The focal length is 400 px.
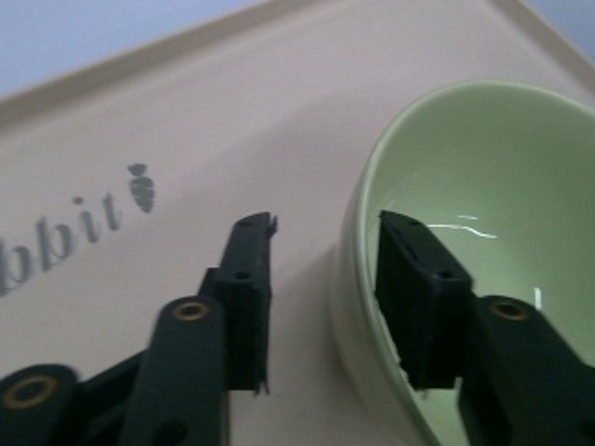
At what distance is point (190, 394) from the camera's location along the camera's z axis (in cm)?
5.2

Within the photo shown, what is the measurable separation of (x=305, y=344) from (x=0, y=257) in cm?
10.1

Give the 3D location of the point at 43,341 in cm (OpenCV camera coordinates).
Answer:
(-7.4, 3.5, 11.5)

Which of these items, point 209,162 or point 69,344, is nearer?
point 69,344

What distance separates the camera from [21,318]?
0.378 ft

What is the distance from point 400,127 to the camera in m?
0.094

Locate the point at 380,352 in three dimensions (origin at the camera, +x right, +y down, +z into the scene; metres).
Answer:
(0.014, 0.023, 0.071)

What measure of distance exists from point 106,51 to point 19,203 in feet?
0.247

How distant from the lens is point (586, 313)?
134 mm

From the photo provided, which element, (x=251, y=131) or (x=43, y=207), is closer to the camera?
(x=43, y=207)

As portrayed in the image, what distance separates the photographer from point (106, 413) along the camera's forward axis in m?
0.062

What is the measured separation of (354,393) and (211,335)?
8.7 centimetres

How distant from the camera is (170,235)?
0.454 feet

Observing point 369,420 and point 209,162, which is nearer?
point 369,420

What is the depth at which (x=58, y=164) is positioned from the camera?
13.7cm

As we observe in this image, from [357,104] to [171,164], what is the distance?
9.2cm

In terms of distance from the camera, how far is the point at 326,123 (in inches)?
7.05
